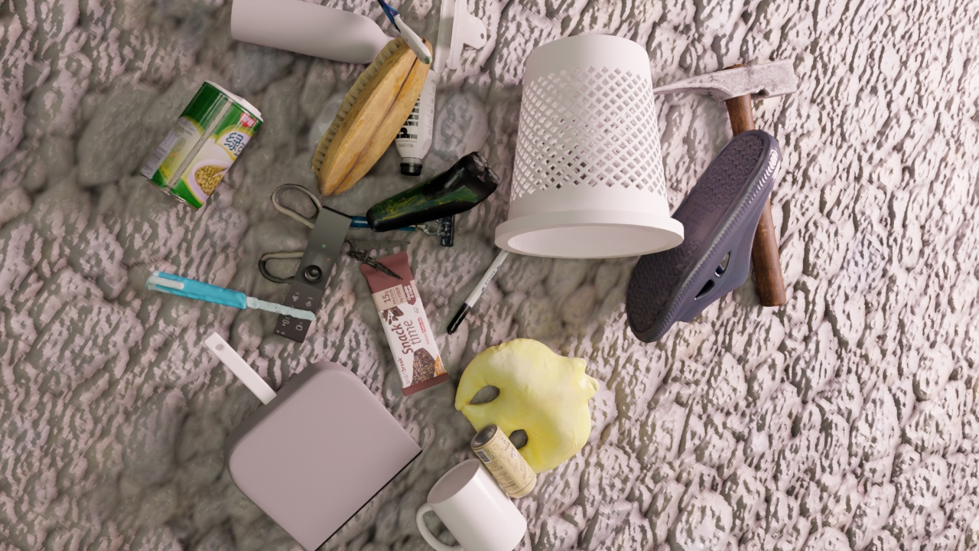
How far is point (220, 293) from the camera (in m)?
0.74
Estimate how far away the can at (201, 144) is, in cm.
71.7
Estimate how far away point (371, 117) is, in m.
0.72
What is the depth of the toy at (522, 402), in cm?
80.2
